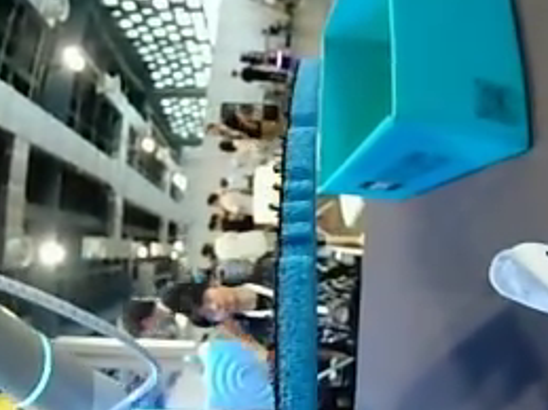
Q: Can you tell how far the surface at column 13, row 72 is from the camera, in centimeters? Number only.
A: 562
Q: Can you tell how far the surface at column 28, row 267 is from the camera, in centimeters? Number only.
A: 612
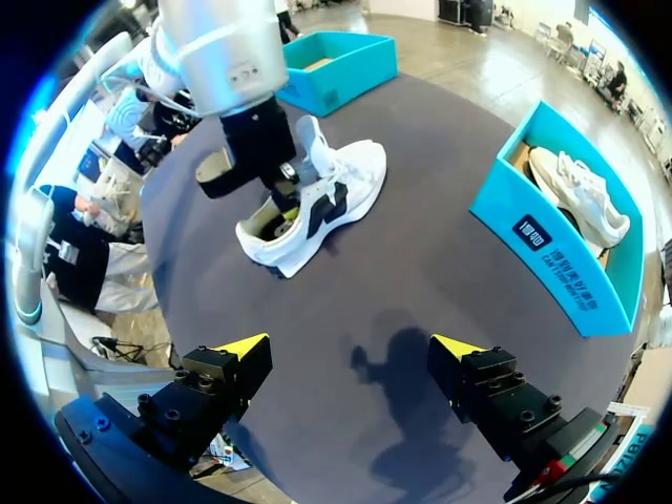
Q: Can you tell how far the surface at column 344, row 288 is from the camera, in centimeters? Number only.
A: 34
Q: Can you tell how far the surface at column 516, row 233 is from the camera, in centimeters? Number only.
A: 28
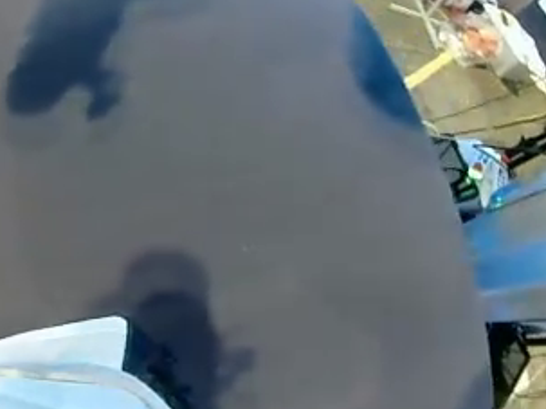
Q: Can you tell how far the surface at column 211, row 301 is from the camera, in centimeters? Number only.
A: 29
Q: Can you tell how far the surface at column 6, row 181 is from the camera, in centimeters? Number only.
A: 28
